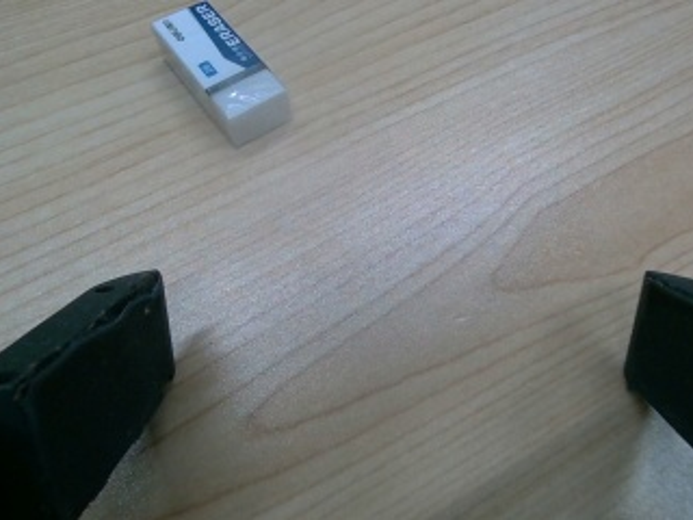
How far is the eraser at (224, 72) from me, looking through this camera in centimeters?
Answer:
11.9 centimeters
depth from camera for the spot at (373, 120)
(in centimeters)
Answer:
12.7 centimeters
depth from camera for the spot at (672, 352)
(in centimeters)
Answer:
7.5 centimeters
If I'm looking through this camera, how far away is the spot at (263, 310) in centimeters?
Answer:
10.3 centimeters
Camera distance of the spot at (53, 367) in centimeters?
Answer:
5.7 centimeters
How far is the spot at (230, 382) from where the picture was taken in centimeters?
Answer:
9.7 centimeters
